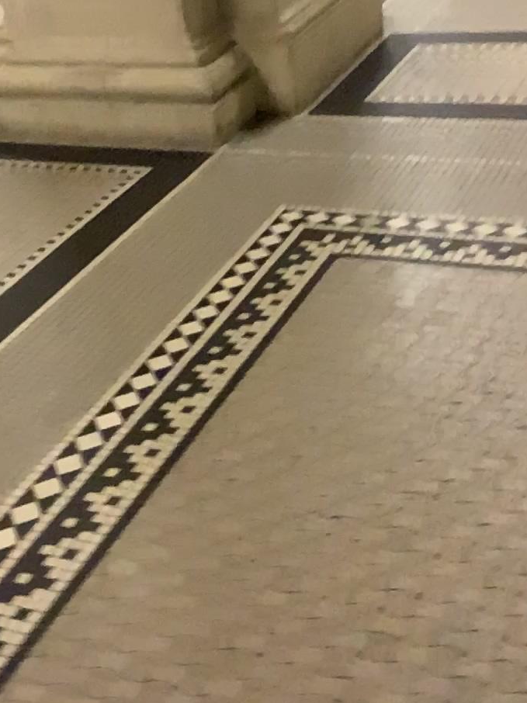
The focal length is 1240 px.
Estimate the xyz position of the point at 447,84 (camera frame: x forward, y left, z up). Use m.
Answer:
(3.34, -0.50, 0.72)

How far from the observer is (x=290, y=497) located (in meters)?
1.86

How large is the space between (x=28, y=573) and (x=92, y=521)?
0.43 feet

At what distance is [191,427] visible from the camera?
2053mm

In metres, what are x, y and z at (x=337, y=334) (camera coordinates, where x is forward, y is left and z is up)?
(2.25, -0.13, 0.03)

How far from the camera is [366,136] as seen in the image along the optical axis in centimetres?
309

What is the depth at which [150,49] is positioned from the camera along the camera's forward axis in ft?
10.3

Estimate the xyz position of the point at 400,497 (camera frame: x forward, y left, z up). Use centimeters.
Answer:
(183, -20, -21)

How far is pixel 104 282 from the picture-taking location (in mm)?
2565

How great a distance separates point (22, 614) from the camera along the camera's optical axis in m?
1.72

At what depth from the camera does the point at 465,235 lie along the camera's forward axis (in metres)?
2.50

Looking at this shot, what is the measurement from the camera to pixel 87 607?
172 centimetres

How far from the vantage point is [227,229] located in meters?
2.71
